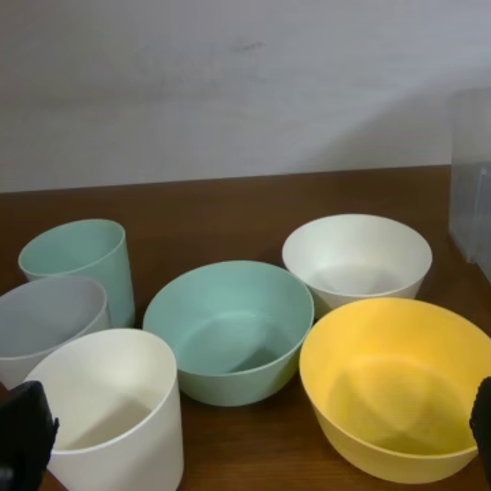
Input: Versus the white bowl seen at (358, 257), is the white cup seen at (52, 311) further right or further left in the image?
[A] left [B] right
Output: A
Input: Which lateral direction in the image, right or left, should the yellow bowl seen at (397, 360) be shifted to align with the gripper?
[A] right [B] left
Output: B
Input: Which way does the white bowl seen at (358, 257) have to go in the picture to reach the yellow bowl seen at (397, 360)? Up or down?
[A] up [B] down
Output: B
